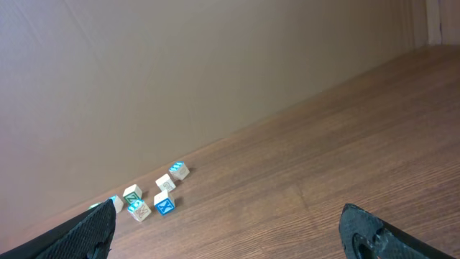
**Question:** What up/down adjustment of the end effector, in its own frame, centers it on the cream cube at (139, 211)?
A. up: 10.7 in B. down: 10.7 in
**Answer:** B. down: 10.7 in

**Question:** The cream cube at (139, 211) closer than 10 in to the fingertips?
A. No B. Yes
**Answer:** A. No

